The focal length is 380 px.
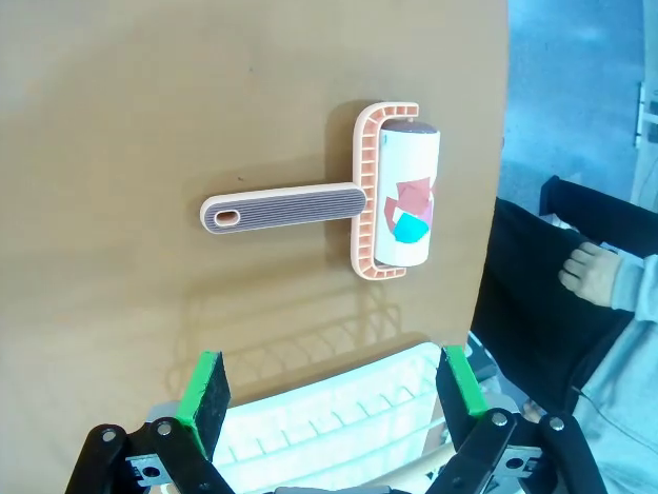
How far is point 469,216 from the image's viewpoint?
14.25 inches

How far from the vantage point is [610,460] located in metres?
0.416

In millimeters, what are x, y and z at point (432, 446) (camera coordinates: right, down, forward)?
(157, 301, 510)

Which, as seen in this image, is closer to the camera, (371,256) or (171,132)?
(171,132)

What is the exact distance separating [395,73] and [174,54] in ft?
0.534

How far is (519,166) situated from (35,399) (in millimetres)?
1832

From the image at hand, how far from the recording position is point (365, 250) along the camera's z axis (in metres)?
0.293

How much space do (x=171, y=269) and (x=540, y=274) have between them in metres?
0.647

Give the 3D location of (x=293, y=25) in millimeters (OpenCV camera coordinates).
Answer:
(-24, -149, 227)

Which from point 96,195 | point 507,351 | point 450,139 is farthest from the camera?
point 507,351

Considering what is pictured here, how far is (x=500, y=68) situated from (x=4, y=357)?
0.501m

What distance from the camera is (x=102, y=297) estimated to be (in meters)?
0.238

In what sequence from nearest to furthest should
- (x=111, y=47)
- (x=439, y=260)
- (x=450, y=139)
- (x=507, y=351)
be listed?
(x=111, y=47), (x=450, y=139), (x=439, y=260), (x=507, y=351)

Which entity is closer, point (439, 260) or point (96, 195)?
point (96, 195)

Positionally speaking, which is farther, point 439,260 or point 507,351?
point 507,351

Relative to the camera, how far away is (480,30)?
0.288 meters

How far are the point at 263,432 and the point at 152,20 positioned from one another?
0.356m

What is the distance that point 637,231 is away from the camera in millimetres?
1265

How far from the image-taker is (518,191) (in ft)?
5.390

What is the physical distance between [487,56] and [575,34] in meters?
1.889

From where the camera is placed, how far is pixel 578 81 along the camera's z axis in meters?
1.598

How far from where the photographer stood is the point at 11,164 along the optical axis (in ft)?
0.584

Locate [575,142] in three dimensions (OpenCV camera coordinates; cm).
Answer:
(135.7, -57.9, 174.7)
